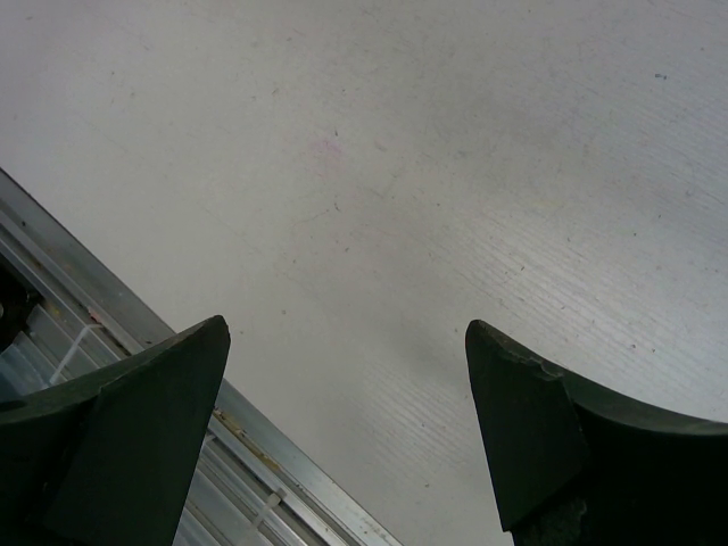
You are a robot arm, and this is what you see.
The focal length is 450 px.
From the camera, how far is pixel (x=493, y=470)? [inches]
4.8 inches
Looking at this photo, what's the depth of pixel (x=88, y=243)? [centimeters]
39.0 centimeters
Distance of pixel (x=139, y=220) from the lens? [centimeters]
37.8 centimeters
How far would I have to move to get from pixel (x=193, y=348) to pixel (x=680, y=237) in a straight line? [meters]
0.282 meters
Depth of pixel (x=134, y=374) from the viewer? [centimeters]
9.2 centimeters
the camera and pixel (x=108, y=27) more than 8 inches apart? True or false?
true
